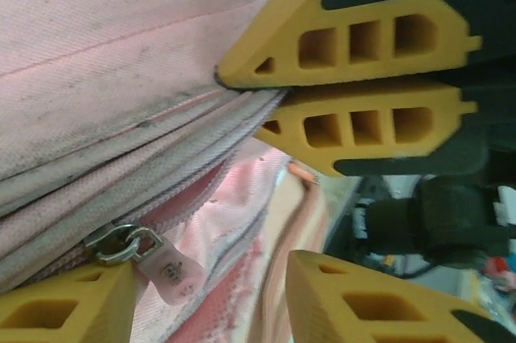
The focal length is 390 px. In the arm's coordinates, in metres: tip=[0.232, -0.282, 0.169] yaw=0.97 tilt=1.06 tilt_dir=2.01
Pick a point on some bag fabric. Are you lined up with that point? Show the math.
Bag fabric: at (61, 109)
Where the gripper would land, going straight down: (188, 269)
Offset right in the image ≈ -0.039 m
Offset up in the image ≈ 0.033 m
Image right, in the arm's axes = (cos(yaw), sin(yaw)) = (cos(0.97), sin(0.97)) = (0.565, 0.825)
Image up, in the arm's axes = (-sin(yaw), cos(yaw)) = (-0.825, 0.565)
Move = offset right × image right + offset up × image up = -0.039 × (0.565, 0.825) + 0.033 × (-0.825, 0.565) = (-0.049, -0.014) m
Target = tip + move = (0.232, -0.282) + (-0.049, -0.014) = (0.183, -0.296) m
Distance to move = √((-0.049)² + (-0.014)²) = 0.051 m
Lined up (within 0.02 m)? 0.051 ≥ 0.02, so no
